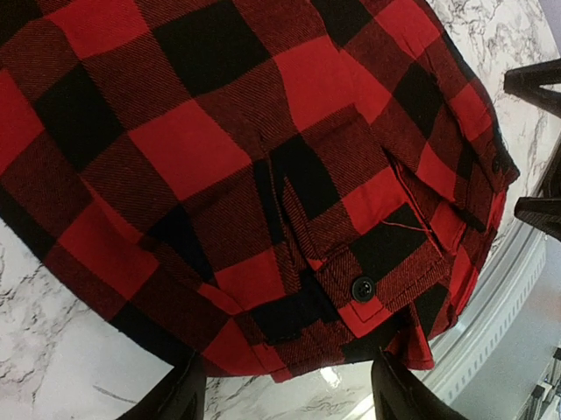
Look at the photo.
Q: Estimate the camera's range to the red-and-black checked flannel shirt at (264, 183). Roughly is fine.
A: Close to 0.12 meters.
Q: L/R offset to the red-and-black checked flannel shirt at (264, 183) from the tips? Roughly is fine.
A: That's 0.01 meters to the left.
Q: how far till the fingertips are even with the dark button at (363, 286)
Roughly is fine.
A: About 0.04 meters, forward only.
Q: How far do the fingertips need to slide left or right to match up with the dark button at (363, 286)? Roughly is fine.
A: Just about 0.03 meters to the right.
